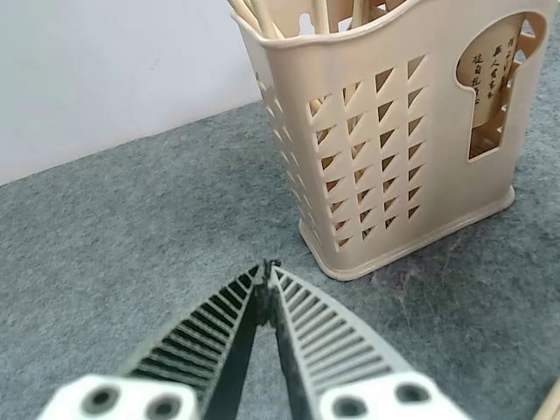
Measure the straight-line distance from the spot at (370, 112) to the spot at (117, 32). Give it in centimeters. It comes to 32 centimeters.
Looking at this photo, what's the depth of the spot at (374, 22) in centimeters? About 15 centimeters from the camera.
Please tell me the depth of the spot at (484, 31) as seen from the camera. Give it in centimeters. It's 18 centimeters away.
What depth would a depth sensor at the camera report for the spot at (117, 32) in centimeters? The spot at (117, 32) sits about 39 centimeters away.
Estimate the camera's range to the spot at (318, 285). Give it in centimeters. Looks like 26 centimeters.
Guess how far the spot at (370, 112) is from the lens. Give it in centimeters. Somewhere near 18 centimeters.
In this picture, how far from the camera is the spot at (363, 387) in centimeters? I'd say 7 centimeters.
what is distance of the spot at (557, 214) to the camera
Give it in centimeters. Approximately 25 centimeters.
